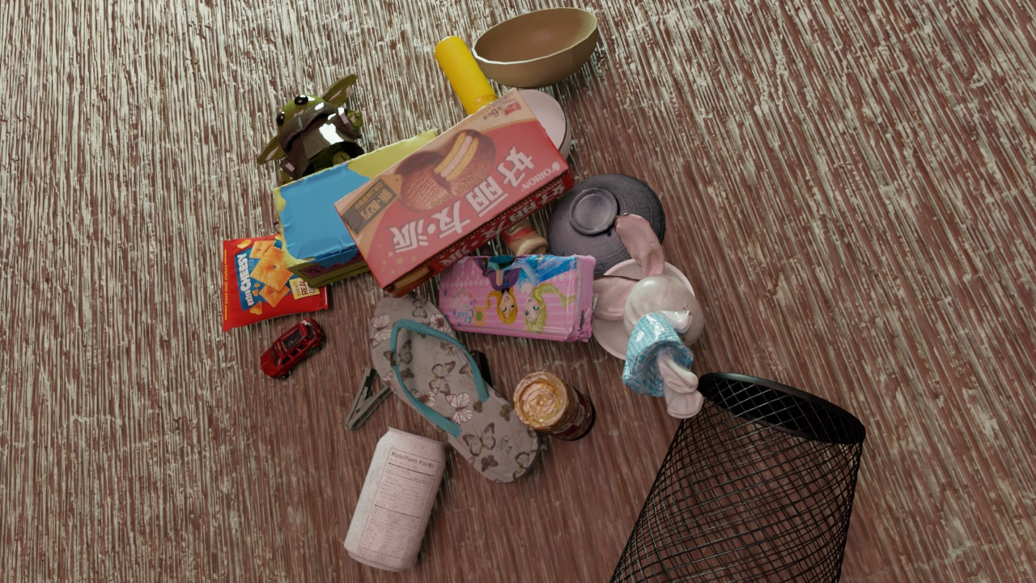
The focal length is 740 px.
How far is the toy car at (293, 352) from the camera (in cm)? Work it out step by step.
Endpoints: (263, 373), (320, 325)
Actual size: about 9.2 cm
Size in pixels = sqrt((320 - 263)^2 + (373 - 325)^2) = 75 px
Depth = focal length * actual size / size in pixels = 740 * 9.2 / 75 = 90.8 cm
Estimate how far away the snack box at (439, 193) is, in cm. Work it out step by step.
Endpoints: (360, 254), (548, 134)
Actual size: about 24.1 cm
Size in pixels = sqrt((548 - 360)^2 + (254 - 134)^2) = 223 px
Depth = focal length * actual size / size in pixels = 740 * 24.1 / 223 = 80.0 cm
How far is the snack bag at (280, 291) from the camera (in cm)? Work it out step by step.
Endpoints: (222, 290), (327, 290)
Actual size: about 13.7 cm
Size in pixels = 327 - 222 = 105 px
Depth = focal length * actual size / size in pixels = 740 * 13.7 / 105 = 96.6 cm
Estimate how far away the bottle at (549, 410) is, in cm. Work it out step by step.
Endpoints: (517, 384), (590, 431)
Actual size: about 8.6 cm
Size in pixels = sqrt((590 - 517)^2 + (431 - 384)^2) = 87 px
Depth = focal length * actual size / size in pixels = 740 * 8.6 / 87 = 73.1 cm
